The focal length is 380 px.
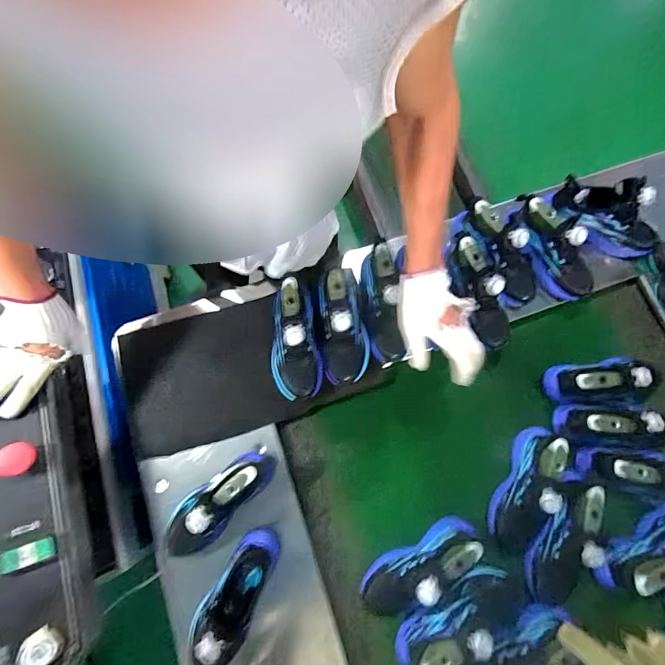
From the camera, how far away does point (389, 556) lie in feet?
2.10

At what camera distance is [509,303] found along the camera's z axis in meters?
0.72

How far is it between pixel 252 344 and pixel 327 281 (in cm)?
19.5

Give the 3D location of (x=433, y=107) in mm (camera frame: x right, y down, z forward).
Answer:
(112, -247, 412)

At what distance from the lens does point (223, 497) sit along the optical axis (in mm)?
578

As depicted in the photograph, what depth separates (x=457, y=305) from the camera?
566 millimetres

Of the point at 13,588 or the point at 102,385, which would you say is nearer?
the point at 13,588

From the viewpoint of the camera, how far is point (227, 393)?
699 millimetres

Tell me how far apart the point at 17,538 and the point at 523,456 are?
2.492 feet

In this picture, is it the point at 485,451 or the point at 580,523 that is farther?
the point at 485,451

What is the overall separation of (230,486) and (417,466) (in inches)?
13.45

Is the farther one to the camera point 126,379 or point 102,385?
point 102,385

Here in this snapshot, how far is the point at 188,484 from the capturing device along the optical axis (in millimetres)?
688

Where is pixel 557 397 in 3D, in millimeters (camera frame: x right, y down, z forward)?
(404, 116, 679)

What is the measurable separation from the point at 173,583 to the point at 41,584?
0.600ft

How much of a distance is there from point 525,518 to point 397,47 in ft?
2.17

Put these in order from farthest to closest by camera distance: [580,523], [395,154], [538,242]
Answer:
[538,242]
[580,523]
[395,154]

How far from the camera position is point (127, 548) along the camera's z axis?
0.74 m

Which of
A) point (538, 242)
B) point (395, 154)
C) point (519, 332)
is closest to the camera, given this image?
point (395, 154)

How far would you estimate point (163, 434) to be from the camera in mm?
679

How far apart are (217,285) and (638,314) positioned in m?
1.12

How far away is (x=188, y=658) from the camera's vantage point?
1.937 ft

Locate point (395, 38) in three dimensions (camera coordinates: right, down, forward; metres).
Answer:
(0.046, -0.214, 0.273)
